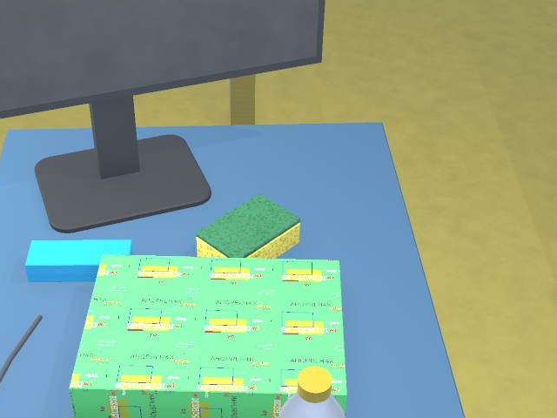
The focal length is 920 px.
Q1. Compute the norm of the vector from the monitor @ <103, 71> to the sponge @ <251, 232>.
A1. 0.276 m.

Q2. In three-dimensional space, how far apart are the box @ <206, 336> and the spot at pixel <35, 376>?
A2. 0.195 m.

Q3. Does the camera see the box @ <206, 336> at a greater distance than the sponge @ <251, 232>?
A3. No.

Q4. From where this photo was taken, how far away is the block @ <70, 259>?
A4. 1.114 m.

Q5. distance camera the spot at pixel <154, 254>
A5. 1.167 m.

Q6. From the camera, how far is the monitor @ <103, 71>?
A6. 1.163 m.

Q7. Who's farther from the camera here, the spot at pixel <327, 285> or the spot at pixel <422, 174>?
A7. The spot at pixel <422, 174>.

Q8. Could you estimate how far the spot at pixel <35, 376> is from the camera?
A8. 1.006 m.

